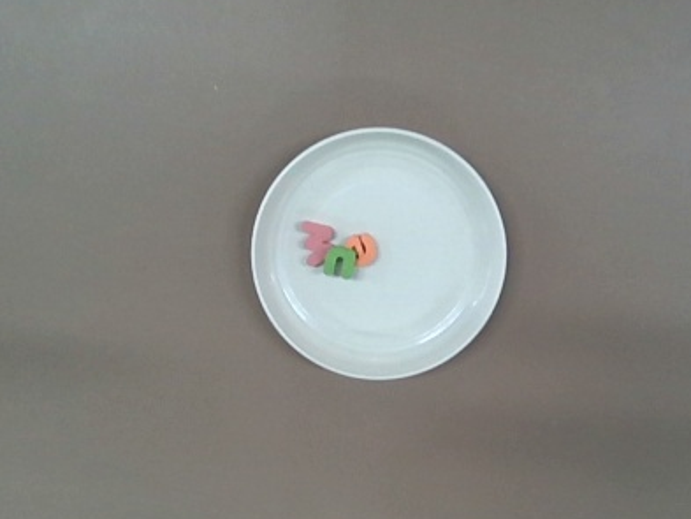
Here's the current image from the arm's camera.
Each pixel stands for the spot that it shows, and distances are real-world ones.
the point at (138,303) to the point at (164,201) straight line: 0.089 metres.
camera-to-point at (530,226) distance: 0.544 metres.
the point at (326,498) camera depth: 0.598 metres.
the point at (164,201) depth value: 0.558 metres.
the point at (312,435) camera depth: 0.588 metres.
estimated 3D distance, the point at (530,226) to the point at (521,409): 0.158 metres.
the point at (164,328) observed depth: 0.578 metres.
